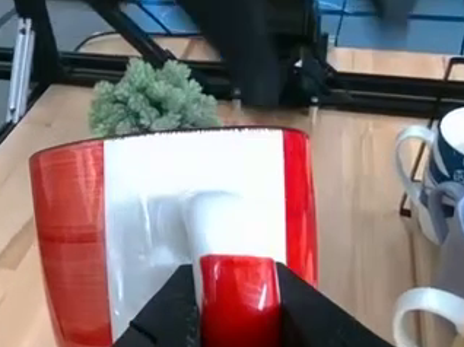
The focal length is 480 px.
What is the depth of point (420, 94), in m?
0.66
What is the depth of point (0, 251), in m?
0.52
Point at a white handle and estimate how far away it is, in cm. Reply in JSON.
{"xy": [422, 299], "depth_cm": 27.6}
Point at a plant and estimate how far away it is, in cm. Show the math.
Position in the image: (155, 101)
Edge pixels: (93, 100), (200, 90)
Size in pixels = √((200 - 93)² + (100 - 90)²) = 107 px
Real size ≈ 11.5 cm
Depth = focal length · real size / size in pixels = 480 · 11.5 / 107 = 51.6 cm
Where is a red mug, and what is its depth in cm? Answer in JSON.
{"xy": [159, 201], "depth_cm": 11.2}
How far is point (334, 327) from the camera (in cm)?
7.4
